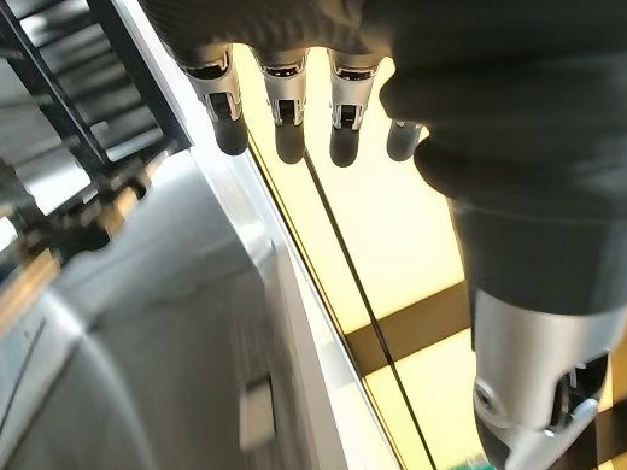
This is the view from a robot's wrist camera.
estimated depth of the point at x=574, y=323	6.2 cm
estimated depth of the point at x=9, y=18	30.6 cm
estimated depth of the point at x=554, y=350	6.6 cm
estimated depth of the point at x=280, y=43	8.9 cm
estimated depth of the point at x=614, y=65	4.3 cm
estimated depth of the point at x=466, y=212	6.4 cm
